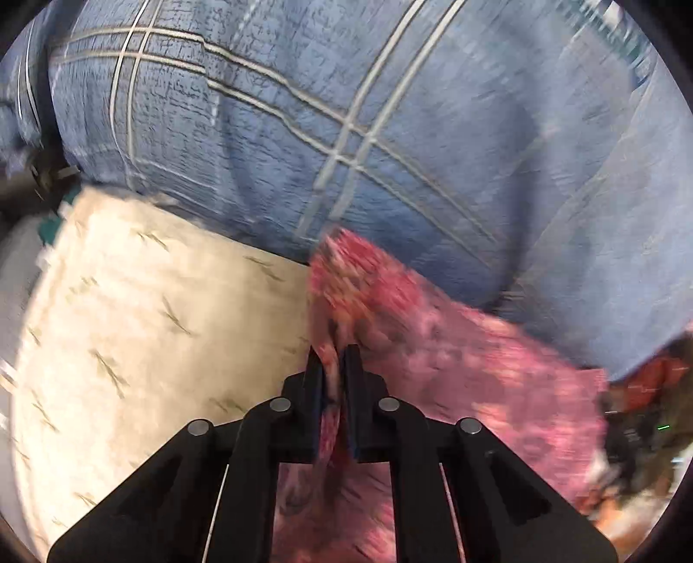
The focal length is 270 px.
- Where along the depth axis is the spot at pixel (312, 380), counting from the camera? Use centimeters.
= 8.9
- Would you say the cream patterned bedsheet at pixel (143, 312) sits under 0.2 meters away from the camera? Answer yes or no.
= Yes.
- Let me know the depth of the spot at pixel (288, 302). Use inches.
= 5.4
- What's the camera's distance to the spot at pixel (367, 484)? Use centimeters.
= 9.5
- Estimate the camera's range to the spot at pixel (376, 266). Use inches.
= 5.2
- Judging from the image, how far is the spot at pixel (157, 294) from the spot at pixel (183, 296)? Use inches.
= 0.5
